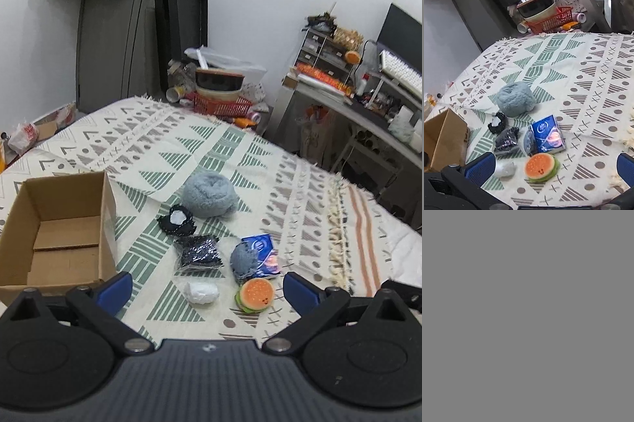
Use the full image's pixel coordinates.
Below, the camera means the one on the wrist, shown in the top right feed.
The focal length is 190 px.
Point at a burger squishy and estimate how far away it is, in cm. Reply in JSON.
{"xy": [541, 166], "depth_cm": 32.8}
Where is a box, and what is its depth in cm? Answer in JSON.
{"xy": [442, 139], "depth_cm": 37.8}
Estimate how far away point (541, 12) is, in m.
0.690
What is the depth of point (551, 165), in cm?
32.9
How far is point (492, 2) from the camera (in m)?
0.844
